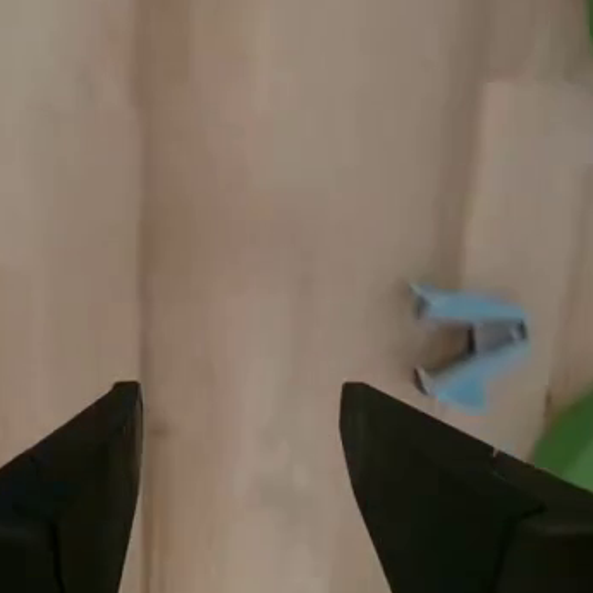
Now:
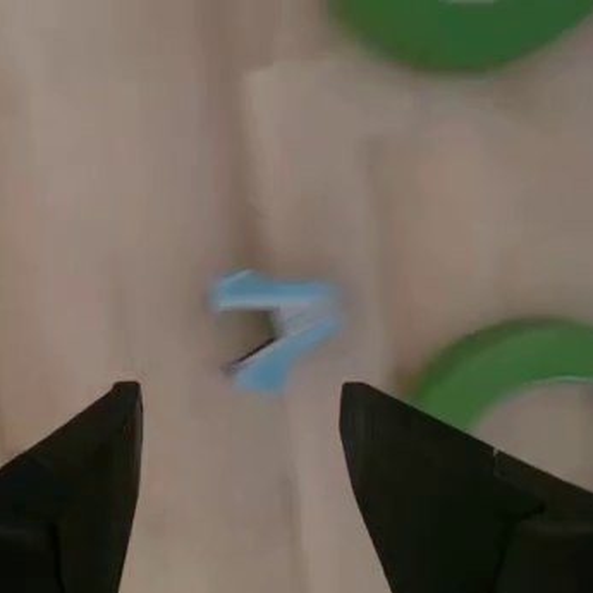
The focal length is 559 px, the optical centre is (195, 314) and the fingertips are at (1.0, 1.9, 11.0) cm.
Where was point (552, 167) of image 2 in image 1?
out of view
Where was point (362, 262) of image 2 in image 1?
[550, 288]
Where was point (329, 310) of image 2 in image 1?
[519, 332]
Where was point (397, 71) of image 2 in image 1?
out of view
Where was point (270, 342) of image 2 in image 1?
[463, 358]
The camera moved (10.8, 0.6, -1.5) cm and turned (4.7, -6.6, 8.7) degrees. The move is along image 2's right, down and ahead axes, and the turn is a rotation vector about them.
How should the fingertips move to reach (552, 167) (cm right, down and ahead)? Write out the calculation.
Same point in image 1: out of view, so can't triangulate
Depth by eye ≈ 22.4 cm
Right of the camera ≈ 14.5 cm
Down from the camera ≈ -6.0 cm
Offset = (right, down, depth) − fingertips = (14.5, -6.0, 22.4) − (1.0, 1.9, 11.0) = (13.5, -7.9, 11.4) cm
Between the fingers? no
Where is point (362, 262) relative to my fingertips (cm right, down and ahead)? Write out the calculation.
Same point in image 1: (550, 288)
Lens distortion: small
With the camera's turn undone = (550, 288) rotated by (-4.7, 6.6, -8.7) degrees = (640, 271)
Shift in x = 640 − 362 = 278 px
Pixels from centre = 640 − 195 = 445 px
Depth = (focal length × move right − pixels from centre × move ahead) ÷ shift = (559 × 10.8 − 445 × (-1.5)) ÷ 278 = (6037.2 − (-667.5)) ÷ 278 = 6704.7 ÷ 278 = 24.1 cm
Right of the camera = (x − centre x) × depth ÷ focal length = (362 − 195) × 24.1 ÷ 559 = 7.2 cm
Down from the camera = (y − centre y) × depth ÷ focal length = (262 − 314) × 24.1 ÷ 559 = -2.2 cm
Offset = (right, down, depth) − fingertips = (7.2, -2.2, 24.1) − (1.0, 1.9, 11.0) = (6.2, -4.1, 13.1) cm
Between the fingers? no
